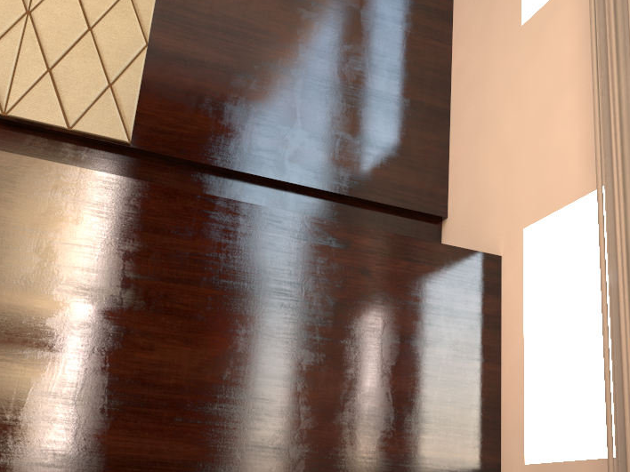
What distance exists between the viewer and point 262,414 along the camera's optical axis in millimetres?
3336

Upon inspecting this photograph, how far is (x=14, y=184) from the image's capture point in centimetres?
328

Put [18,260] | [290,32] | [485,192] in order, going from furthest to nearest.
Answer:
[290,32] > [485,192] > [18,260]

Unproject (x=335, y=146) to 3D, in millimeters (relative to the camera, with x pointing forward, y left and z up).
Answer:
(4551, -117, 516)

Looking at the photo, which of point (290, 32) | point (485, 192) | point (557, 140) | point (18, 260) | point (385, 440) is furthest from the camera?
point (290, 32)

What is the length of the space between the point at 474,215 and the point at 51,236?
7.36 feet

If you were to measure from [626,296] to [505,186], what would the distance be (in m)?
1.31

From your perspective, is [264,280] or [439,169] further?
[439,169]

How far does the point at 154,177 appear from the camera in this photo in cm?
420

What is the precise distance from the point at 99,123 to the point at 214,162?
1.99 ft

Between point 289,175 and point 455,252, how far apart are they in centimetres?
105

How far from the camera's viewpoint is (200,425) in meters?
3.24

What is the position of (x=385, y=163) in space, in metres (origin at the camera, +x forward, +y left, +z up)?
(4.63, -0.42, 0.43)

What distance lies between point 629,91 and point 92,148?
8.56ft

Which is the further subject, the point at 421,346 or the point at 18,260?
the point at 421,346

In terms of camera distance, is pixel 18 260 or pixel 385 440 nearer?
pixel 18 260

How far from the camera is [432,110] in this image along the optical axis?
4869 millimetres

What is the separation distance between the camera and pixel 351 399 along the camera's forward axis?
3.49 metres

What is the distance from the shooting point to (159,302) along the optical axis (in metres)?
3.33

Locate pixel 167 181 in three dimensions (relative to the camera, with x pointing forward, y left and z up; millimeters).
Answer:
(4213, 772, 285)

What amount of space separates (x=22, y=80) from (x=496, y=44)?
101 inches

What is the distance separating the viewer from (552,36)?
3.95 m

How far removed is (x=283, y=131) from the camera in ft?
14.7
